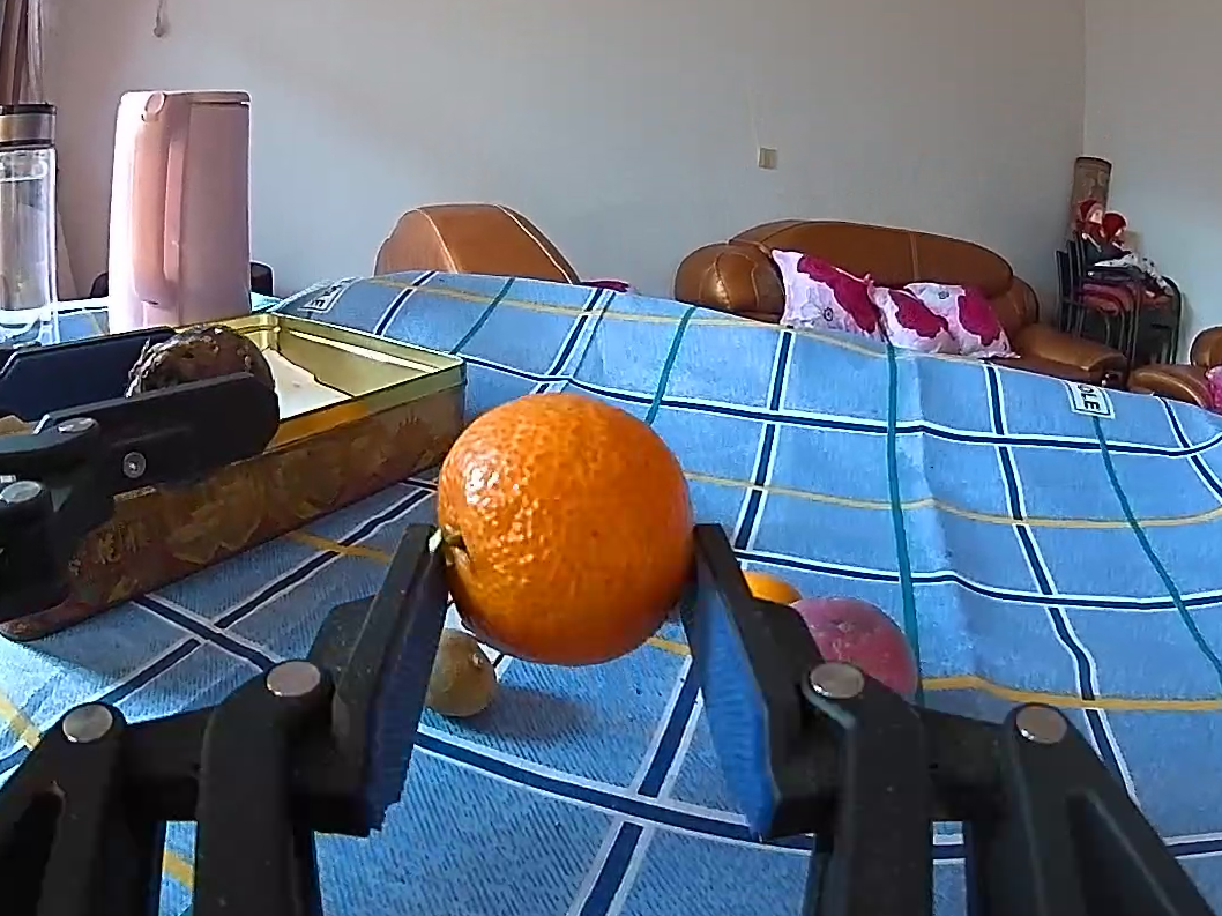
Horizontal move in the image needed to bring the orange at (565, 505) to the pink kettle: left.
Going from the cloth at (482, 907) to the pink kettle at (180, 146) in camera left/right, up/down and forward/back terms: 27.5 centimetres to the left, 29.1 centimetres up and 35.1 centimetres forward.
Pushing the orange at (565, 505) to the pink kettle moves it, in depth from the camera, farther
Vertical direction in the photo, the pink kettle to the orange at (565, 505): down.
